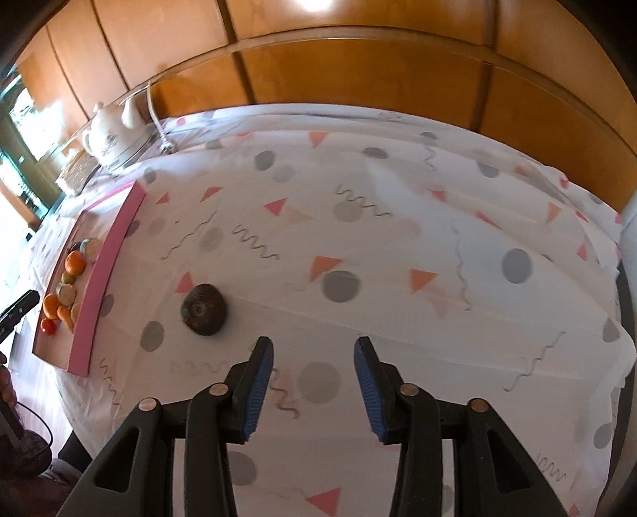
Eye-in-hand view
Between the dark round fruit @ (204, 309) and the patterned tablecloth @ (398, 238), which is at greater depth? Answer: the patterned tablecloth
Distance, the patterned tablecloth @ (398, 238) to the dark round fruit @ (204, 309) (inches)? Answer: approximately 7.1 in
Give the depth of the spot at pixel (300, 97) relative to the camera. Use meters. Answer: approximately 0.326 m
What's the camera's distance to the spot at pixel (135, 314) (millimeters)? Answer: approximately 211 mm
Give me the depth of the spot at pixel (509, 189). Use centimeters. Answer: approximately 19.4 cm
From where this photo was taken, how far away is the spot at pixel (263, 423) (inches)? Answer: approximately 6.0 in
